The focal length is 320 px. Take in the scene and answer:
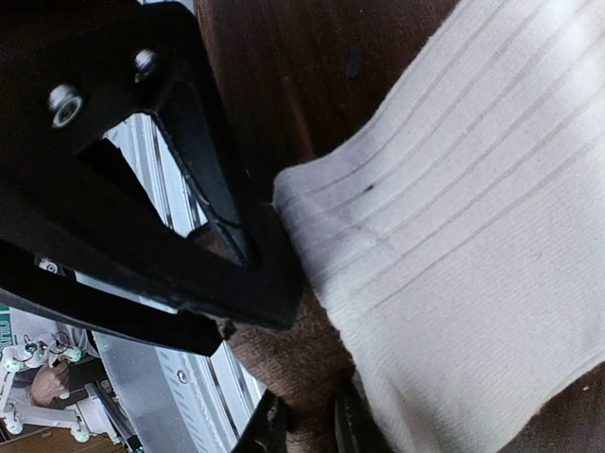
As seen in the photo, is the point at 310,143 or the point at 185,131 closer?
the point at 185,131

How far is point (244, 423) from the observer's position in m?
0.156

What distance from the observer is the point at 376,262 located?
2.93 inches

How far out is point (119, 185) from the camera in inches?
3.78

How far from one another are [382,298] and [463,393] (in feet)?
0.106

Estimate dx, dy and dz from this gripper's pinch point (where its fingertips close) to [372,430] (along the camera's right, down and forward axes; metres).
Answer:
(0.014, -0.007, -0.029)

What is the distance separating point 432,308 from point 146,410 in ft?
1.290

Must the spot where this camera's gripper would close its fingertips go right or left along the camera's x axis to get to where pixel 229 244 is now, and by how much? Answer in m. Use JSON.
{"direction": "left", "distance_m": 0.019}

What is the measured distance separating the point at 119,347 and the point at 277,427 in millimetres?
350

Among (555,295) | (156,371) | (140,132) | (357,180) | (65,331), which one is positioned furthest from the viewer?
(65,331)

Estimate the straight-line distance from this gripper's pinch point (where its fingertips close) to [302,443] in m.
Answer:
0.017

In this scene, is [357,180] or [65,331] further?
[65,331]

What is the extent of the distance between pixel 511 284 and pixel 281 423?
2.57 inches

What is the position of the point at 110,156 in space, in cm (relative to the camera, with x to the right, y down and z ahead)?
(-6.8, -2.4, 9.5)

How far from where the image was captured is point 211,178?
0.067 m

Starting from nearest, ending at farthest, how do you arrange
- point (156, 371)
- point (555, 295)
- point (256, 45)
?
point (555, 295), point (256, 45), point (156, 371)

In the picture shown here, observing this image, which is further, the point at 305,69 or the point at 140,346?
the point at 140,346

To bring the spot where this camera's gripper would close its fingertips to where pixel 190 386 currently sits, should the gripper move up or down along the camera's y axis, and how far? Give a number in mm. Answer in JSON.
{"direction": "down", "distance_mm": 53}

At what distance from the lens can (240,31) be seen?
103mm

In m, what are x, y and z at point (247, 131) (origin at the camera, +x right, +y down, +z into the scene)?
(-0.021, -0.033, 0.110)

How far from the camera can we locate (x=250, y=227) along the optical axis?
0.069 meters

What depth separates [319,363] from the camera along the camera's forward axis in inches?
3.22

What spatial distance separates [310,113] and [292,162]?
1.6cm

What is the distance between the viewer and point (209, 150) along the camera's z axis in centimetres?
6.5

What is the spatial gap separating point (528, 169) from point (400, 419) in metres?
0.065

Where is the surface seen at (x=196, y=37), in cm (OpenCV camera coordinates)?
(-2.5, -4.3, 6.2)

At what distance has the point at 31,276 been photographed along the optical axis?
61mm
